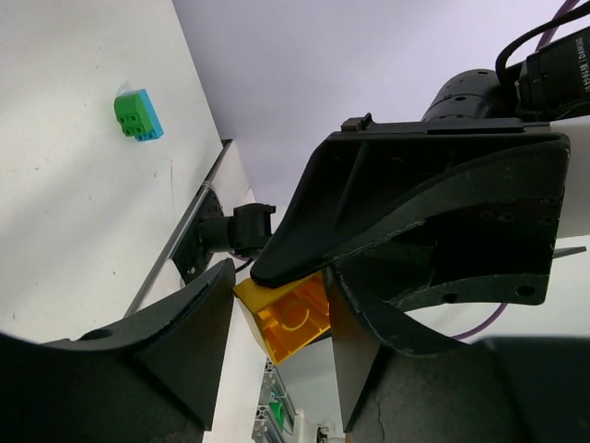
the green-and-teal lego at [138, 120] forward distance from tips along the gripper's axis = 31 centimeters
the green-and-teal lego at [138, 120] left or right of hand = left
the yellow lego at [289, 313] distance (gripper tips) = 2 centimeters
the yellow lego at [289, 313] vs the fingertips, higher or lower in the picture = lower
